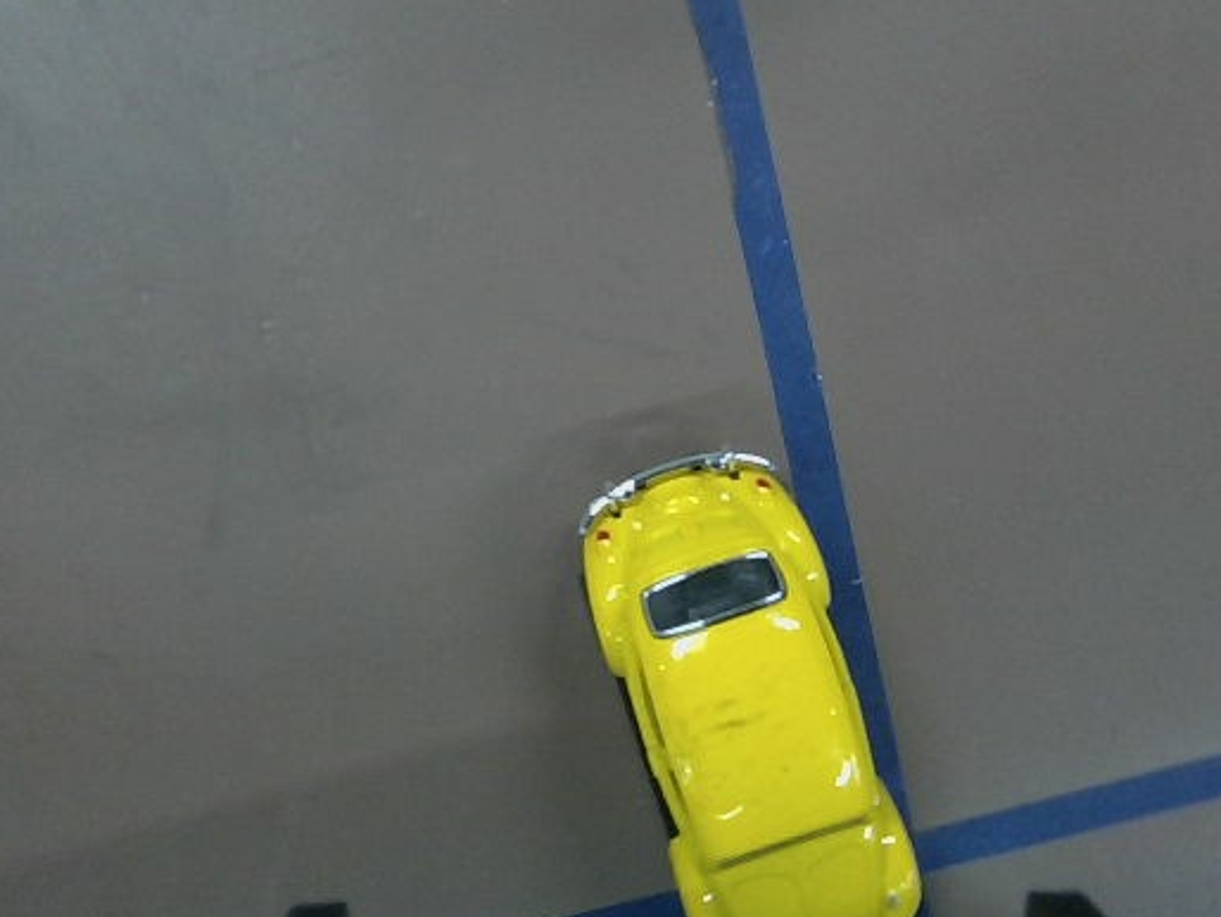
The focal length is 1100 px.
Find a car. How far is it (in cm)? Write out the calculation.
Pixel: (706, 590)
Endpoints: (641, 747), (852, 679)
Span in the image = sqrt((852 - 641)^2 + (747 - 679)^2) = 222 px
Physical span ≈ 4.2 cm
Distance from the camera = focal length * physical span / span in the image = 1100 * 4.2 / 222 = 20.8 cm
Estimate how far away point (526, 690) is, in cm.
23.8
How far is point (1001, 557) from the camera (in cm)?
23.6
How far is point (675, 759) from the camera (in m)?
0.201
